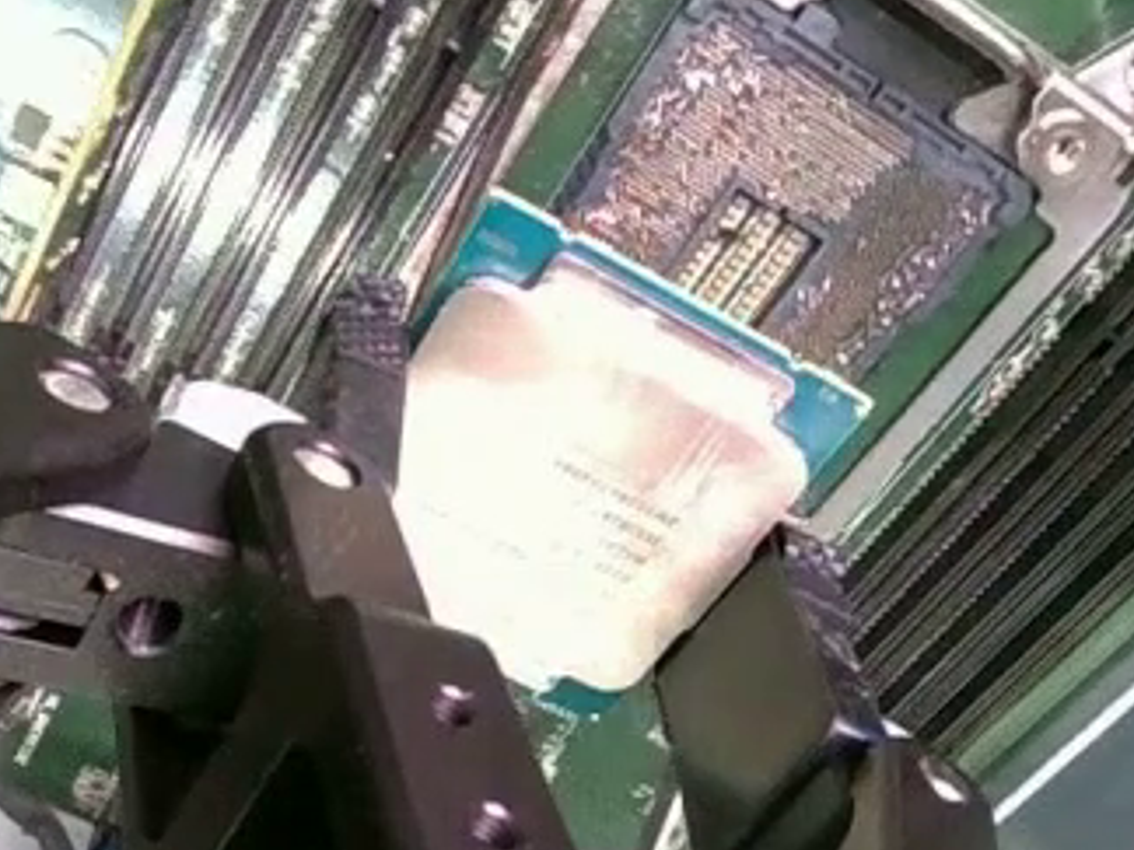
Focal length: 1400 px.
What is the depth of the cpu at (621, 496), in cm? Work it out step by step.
Actual span ≈ 4.1 cm
Endpoints: (406, 374), (741, 565)
Span in the image = √((741 − 406)² + (565 − 374)²) = 386 px
Distance = focal length × actual span / span in the image = 1400 × 4.1 / 386 = 14.9 cm
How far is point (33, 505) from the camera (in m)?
0.096
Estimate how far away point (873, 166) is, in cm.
17.3
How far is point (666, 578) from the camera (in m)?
0.149
